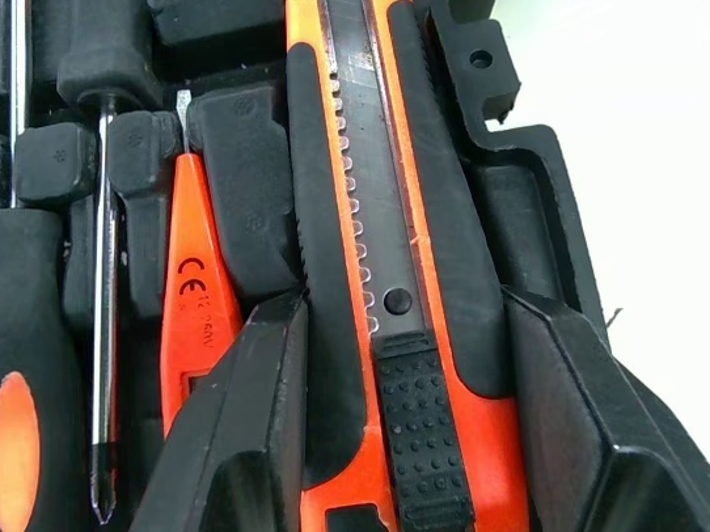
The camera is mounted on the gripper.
Seen from the camera, the orange-black utility knife at (388, 224) lies at a depth of 10.2 cm.
The spot at (476, 25) sits 11.5 cm from the camera.
Depth comparison of the spot at (203, 488) and the slim orange tester pen at (198, 292): the farther is the slim orange tester pen at (198, 292).
Weighing the spot at (596, 503) against the black-and-orange screwdriver at (13, 422) for camera distance, the nearer is the spot at (596, 503).
Looking through the camera, the spot at (138, 7) is about 13.4 cm away.
The spot at (301, 46) has a depth from the camera of 11.6 cm.
The camera is separated from the spot at (552, 358) by 7.8 cm.
